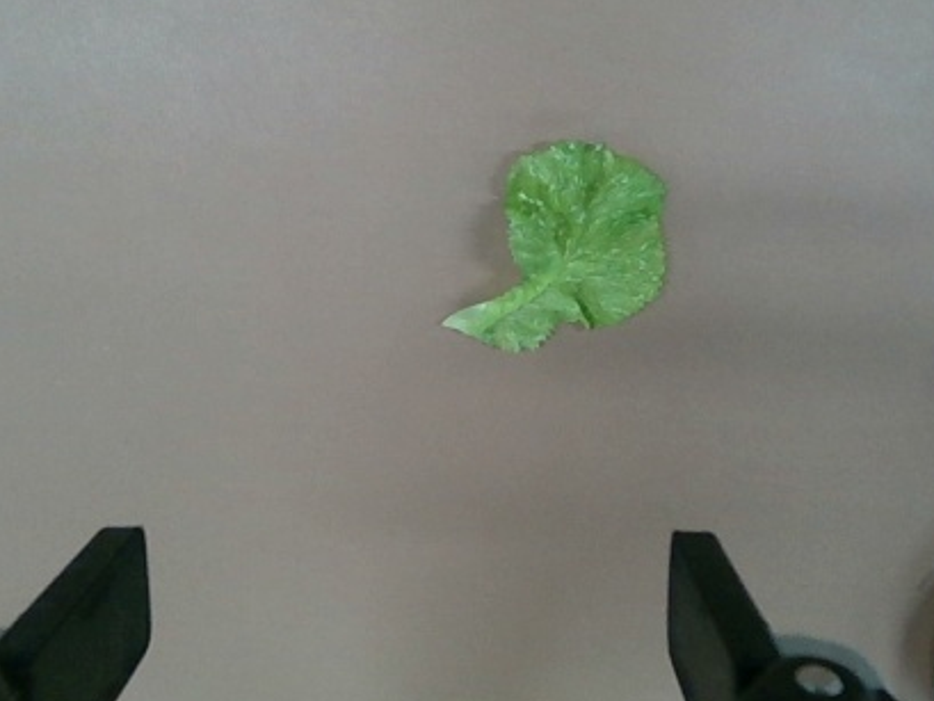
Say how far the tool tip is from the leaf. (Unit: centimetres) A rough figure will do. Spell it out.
Forty-five centimetres.
